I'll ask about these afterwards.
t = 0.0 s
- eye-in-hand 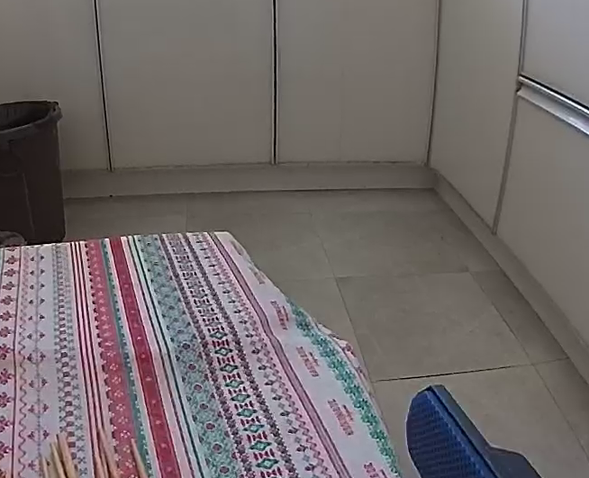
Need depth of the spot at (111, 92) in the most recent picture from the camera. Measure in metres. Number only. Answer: 1.221
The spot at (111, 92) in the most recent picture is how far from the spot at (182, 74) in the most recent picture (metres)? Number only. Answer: 0.174
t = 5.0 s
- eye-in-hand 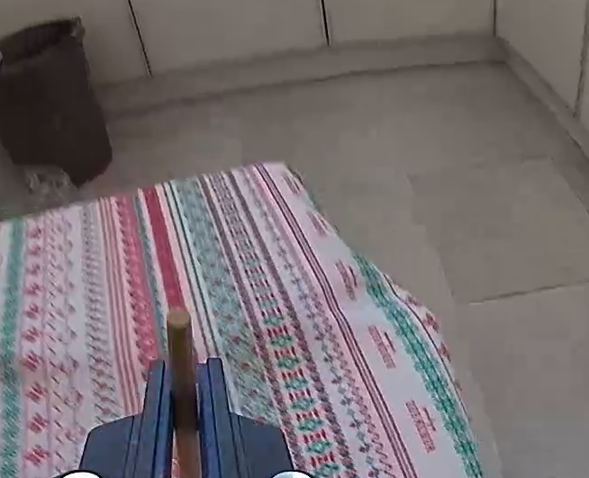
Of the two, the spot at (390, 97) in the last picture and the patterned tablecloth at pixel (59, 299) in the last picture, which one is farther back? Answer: spot at (390, 97) in the last picture
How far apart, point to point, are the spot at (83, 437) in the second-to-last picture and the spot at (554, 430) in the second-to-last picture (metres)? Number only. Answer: 0.685
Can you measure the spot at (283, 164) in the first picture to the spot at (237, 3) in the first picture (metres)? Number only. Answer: 0.416
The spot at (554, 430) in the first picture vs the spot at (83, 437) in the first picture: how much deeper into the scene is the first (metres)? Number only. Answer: 0.364
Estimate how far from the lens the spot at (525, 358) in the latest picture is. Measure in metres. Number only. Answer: 0.680
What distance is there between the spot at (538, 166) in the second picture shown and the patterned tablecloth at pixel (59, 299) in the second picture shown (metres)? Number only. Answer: 0.860
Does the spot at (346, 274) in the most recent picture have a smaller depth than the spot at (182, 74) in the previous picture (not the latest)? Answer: Yep.
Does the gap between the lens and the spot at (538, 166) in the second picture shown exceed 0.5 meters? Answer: Yep.
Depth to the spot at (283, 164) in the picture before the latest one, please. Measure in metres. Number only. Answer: 1.385
